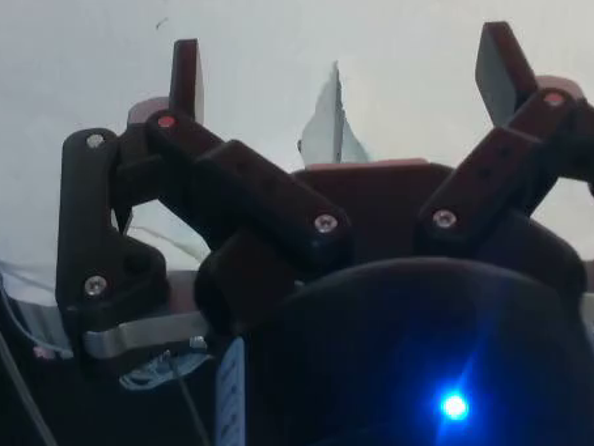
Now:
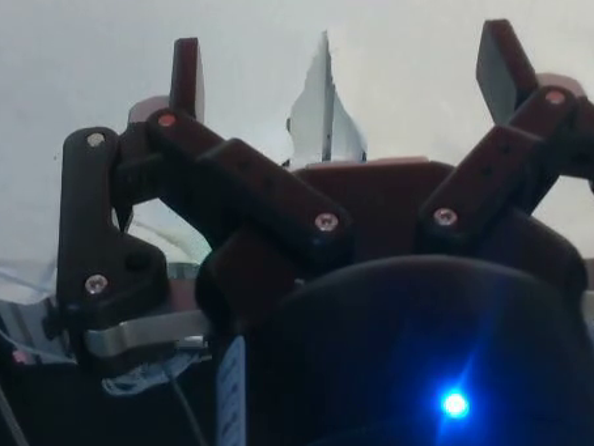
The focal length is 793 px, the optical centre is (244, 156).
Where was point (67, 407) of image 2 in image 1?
[84, 401]
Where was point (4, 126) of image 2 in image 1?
[28, 144]
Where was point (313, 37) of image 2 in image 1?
[324, 66]
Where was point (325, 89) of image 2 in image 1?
[335, 114]
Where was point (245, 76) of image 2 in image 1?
[258, 101]
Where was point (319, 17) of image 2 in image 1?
[330, 48]
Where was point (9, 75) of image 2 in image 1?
[34, 98]
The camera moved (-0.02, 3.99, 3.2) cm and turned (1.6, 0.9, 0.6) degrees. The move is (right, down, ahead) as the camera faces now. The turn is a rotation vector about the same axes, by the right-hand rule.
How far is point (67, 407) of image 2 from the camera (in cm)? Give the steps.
Same point in image 1: (84, 401)
Lens distortion: small
Without the rotation = (84, 401) rotated by (-1.6, -0.9, -0.6) degrees = (72, 428)
Disparity in y = 428 − 407 = 21 px
Pixels from centre = 428 − 156 = 272 px
Depth = (focal length × move down − pixels from centre × move ahead) ÷ disparity = (793 × 3.99 − 272 × 3.2) ÷ 21 = (3164.07 − 870.4) ÷ 21 = 2293.67 ÷ 21 = 109.2 cm
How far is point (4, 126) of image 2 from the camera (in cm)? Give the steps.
Same point in image 1: (28, 144)
Lens distortion: small
Without the rotation = (28, 144) rotated by (-1.6, -0.9, -0.6) degrees = (15, 168)
Disparity in y = 168 − 126 = 42 px
Pixels from centre = 168 − 156 = 12 px
Depth = (focal length × move down − pixels from centre × move ahead) ÷ disparity = (793 × 3.99 − 12 × 3.2) ÷ 42 = (3164.07 − 38.4) ÷ 42 = 3125.67 ÷ 42 = 74.4 cm
